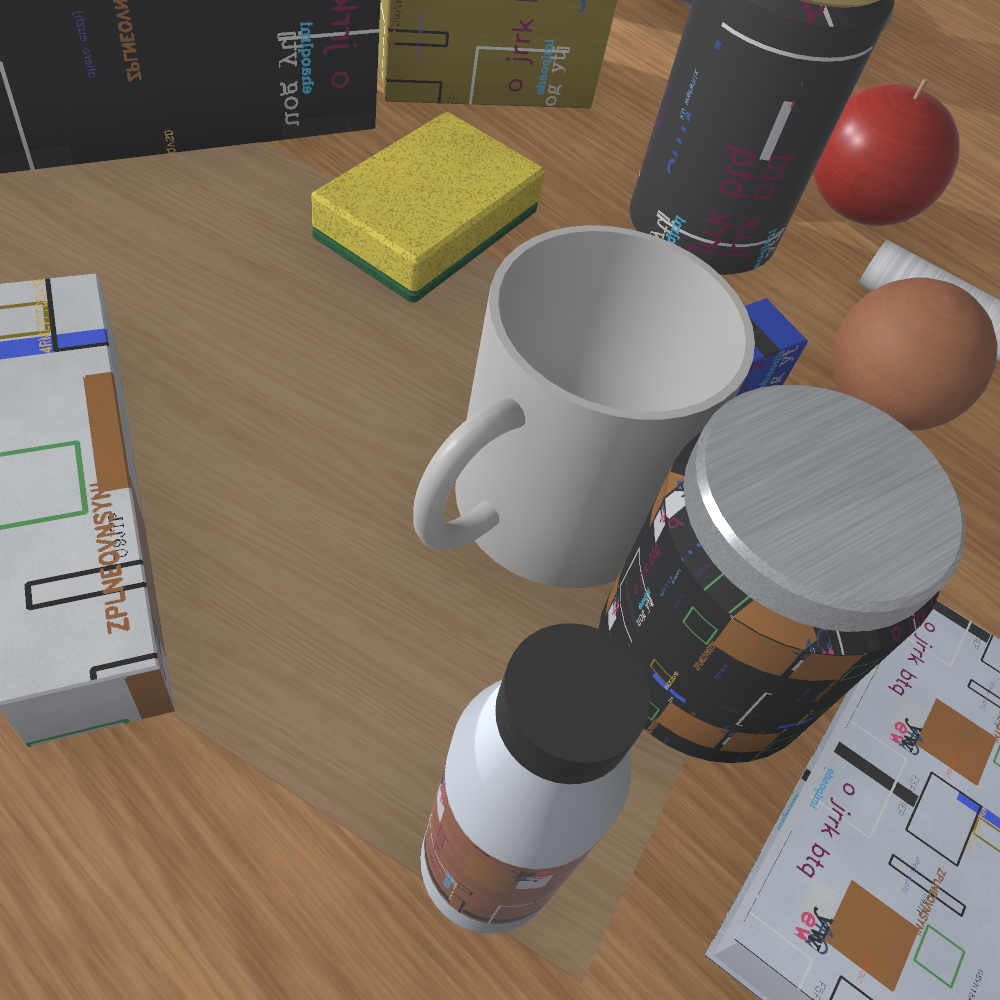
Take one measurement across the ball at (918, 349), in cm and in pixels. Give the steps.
Physical size ~ 6.4 cm
Endpoints: (849, 311), (986, 387)
Apparent size = sqrt((986 - 849)**2 + (387 - 311)**2) = 157 px
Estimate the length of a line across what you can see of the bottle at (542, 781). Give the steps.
Physical size ~ 4.2 cm
Endpoints: (447, 754), (623, 804)
Apparent size = sqrt((623 - 447)**2 + (804 - 754)**2) = 183 px
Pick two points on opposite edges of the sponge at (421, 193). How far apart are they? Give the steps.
Physical size ~ 6.8 cm
Endpoints: (387, 148), (471, 260)
Apparent size = sqrt((471 - 387)**2 + (260 - 148)**2) = 140 px
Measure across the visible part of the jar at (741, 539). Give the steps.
Physical size ~ 8.1 cm
Endpoints: (673, 464), (865, 675)
Apparent size = sqrt((865 - 673)**2 + (675 - 464)**2) = 285 px
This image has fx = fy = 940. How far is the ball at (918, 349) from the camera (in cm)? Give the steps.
Distance = focal length * physical size / apparent size = 940 * 6.4 / 157 = 38.3 cm
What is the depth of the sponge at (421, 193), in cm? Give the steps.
Distance = focal length * physical size / apparent size = 940 * 6.8 / 140 = 45.7 cm
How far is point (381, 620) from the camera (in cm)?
33.8
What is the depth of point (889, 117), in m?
0.469
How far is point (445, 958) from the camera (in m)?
0.279
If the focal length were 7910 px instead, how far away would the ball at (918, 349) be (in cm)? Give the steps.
Distance = focal length * physical size / apparent size = 7910 * 6.4 / 157 = 322.4 cm
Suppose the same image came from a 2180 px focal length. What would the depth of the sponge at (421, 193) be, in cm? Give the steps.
Distance = focal length * physical size / apparent size = 2180 * 6.8 / 140 = 105.9 cm
